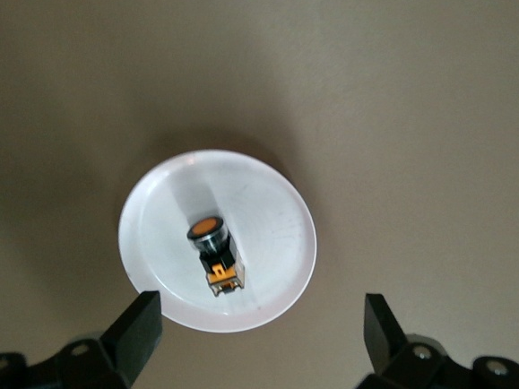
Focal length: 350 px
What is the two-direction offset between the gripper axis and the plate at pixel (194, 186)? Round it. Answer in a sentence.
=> Slide 3 inches left and 1 inch up.
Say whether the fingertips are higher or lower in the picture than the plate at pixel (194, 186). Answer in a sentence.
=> In the picture, the fingertips appear lower than the plate at pixel (194, 186).
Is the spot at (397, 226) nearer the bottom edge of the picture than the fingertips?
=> No.
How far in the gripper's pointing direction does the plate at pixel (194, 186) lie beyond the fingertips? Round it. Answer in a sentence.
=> That'd be 7 inches.
